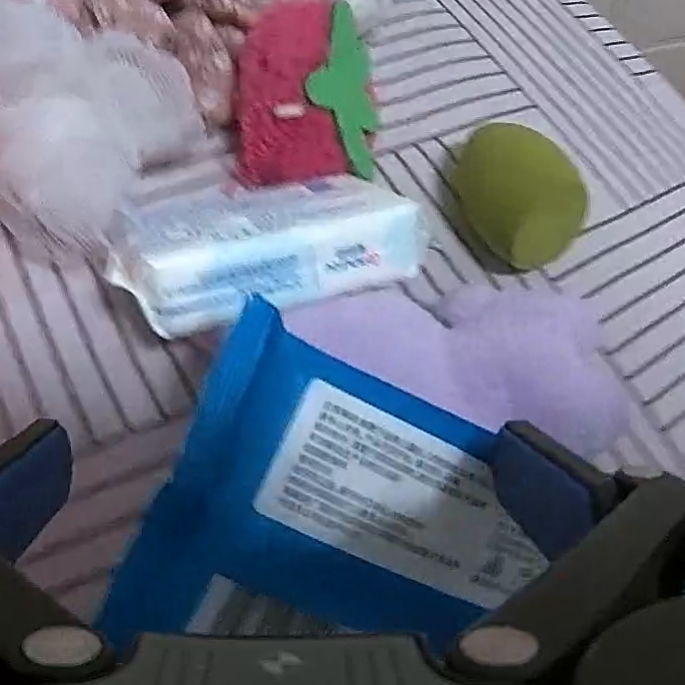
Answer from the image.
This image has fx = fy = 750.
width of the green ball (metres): 0.049
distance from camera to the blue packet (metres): 0.145
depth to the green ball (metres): 0.225
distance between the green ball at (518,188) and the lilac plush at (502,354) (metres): 0.066
